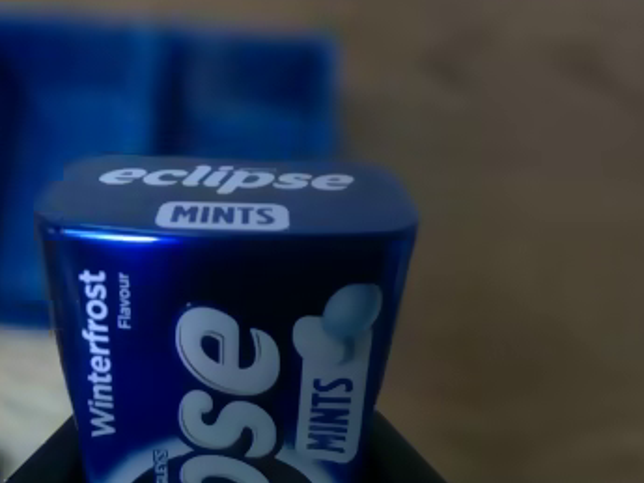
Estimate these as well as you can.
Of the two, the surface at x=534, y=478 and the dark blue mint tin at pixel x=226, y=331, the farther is the surface at x=534, y=478.
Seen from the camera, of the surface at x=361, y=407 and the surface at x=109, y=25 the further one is the surface at x=109, y=25.
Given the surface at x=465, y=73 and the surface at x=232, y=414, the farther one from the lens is the surface at x=465, y=73.
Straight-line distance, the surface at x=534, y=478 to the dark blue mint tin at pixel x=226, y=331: thirty-five centimetres.
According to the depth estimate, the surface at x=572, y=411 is thirty-eight centimetres from the camera.
